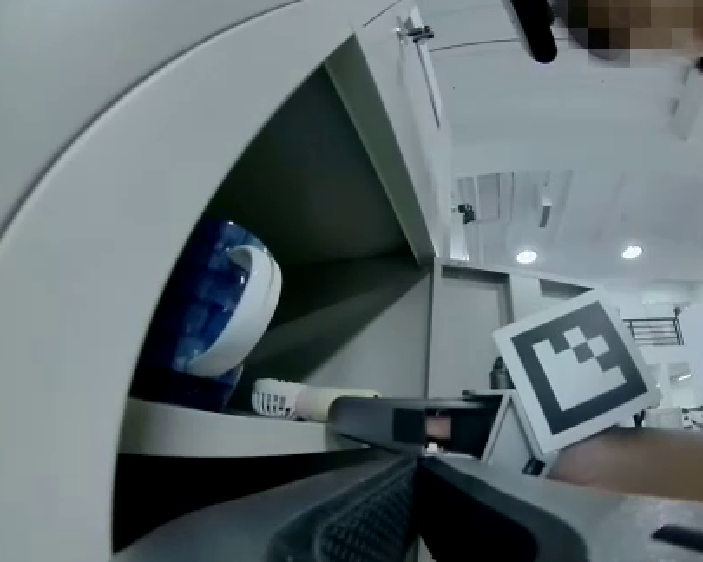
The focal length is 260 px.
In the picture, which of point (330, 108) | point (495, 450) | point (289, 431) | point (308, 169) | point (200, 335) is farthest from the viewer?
point (308, 169)

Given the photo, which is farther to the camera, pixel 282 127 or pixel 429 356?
pixel 429 356

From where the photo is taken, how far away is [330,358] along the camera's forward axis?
1.115 feet

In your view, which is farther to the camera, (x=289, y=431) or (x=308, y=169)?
(x=308, y=169)

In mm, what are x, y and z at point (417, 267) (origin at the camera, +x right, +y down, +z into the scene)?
(87, -19, 346)

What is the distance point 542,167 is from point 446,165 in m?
1.36

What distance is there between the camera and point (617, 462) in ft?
0.21

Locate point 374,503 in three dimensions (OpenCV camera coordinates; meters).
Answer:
(0.003, 0.069, 0.064)

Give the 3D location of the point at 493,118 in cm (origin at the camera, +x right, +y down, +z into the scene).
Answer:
(79.0, -103.3, 136.5)

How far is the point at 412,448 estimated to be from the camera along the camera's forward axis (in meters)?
0.12

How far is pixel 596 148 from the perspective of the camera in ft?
3.75

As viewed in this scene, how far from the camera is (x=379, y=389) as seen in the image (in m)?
0.28

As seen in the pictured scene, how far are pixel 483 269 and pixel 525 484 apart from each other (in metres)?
0.28

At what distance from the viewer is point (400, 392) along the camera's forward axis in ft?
0.88

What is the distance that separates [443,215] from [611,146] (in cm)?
177.7

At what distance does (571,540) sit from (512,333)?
0.318 ft

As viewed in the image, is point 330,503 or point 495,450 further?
point 495,450

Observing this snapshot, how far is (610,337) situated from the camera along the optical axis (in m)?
0.08

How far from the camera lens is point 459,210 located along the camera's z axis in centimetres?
45.5

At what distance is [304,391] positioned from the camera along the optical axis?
20.6cm

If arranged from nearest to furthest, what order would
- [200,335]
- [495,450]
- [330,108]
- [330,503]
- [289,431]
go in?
1. [330,503]
2. [495,450]
3. [200,335]
4. [289,431]
5. [330,108]

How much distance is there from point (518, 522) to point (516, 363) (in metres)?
0.08

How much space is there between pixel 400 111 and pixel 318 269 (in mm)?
268
